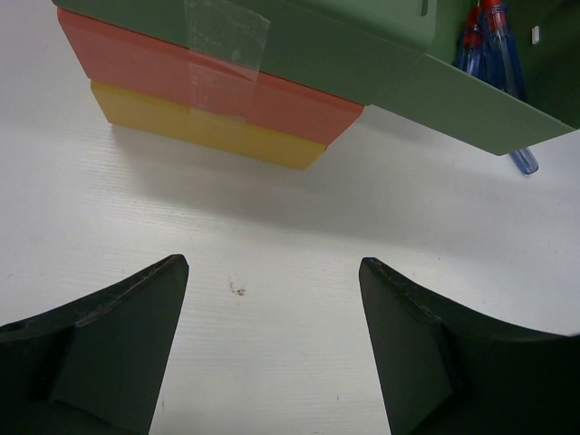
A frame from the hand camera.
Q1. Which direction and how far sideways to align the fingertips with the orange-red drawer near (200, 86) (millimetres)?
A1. 54 mm left to line up with the orange-red drawer near (200, 86).

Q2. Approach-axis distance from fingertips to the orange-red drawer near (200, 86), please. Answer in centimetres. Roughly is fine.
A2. I'd say 14 cm.

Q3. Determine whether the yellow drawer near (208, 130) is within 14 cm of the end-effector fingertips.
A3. No

